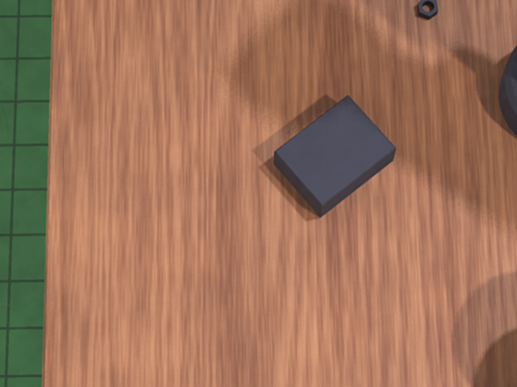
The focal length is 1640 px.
### Report the depth value at the box at x=334, y=156.
A) 183 centimetres
B) 106 centimetres
B

### Report the depth value at the nut at x=426, y=14.
A) 206 centimetres
B) 112 centimetres
B

### Report the depth value at the spot at pixel x=433, y=10.
A) 112 centimetres
B) 203 centimetres
A

### Report the depth value at the spot at pixel x=23, y=257.
A) 83 centimetres
B) 174 centimetres
B

### Report the depth value at the spot at pixel x=418, y=7.
A) 53 centimetres
B) 112 centimetres
B

### Report the depth value at the spot at pixel x=342, y=152.
A) 62 centimetres
B) 106 centimetres
B

### Report the depth value at the spot at pixel x=317, y=180.
A) 183 centimetres
B) 548 centimetres
C) 317 centimetres
D) 106 centimetres
D

### Let me know the depth of the spot at pixel x=16, y=2.
A) 184 centimetres
B) 273 centimetres
A

